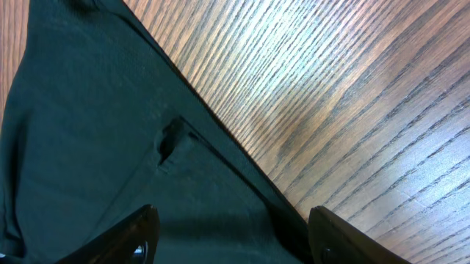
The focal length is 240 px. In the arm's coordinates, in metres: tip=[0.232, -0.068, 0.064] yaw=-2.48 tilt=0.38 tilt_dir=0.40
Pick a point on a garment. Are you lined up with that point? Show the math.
Garment: at (116, 143)
Where the gripper would land: (273, 150)
Error right in the picture ≈ -0.145 m
Error up in the picture ≈ -0.017 m, after correcting for the viewing angle (in raw pixels, the point is above the landing spot)
Picture right, in the arm's axes = (cos(yaw), sin(yaw)) = (cos(-2.48), sin(-2.48)) = (-0.789, -0.614)
Picture up, in the arm's axes = (-sin(yaw), cos(yaw)) = (0.614, -0.789)
Move = error right × picture right + error up × picture up = -0.145 × (-0.789, -0.614) + (-0.017) × (0.614, -0.789) = (0.104, 0.102) m
Target = tip + move = (0.232, -0.068) + (0.104, 0.102) = (0.336, 0.034) m
Length of the move = √(0.104² + 0.102²) = 0.146 m
Lined up (within 0.02 m)? 0.146 ≥ 0.02, so no
